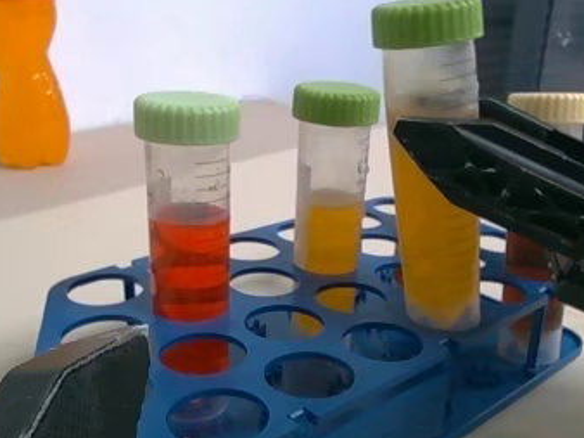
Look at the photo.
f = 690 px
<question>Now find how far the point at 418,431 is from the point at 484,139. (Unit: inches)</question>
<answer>4 in</answer>
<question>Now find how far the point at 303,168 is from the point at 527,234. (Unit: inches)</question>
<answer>4 in</answer>
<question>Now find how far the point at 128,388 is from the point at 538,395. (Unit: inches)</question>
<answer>9 in</answer>
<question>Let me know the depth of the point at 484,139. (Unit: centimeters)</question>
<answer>21 cm</answer>
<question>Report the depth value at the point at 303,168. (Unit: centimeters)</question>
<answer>28 cm</answer>
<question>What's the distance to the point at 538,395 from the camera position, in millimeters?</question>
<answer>281 mm</answer>
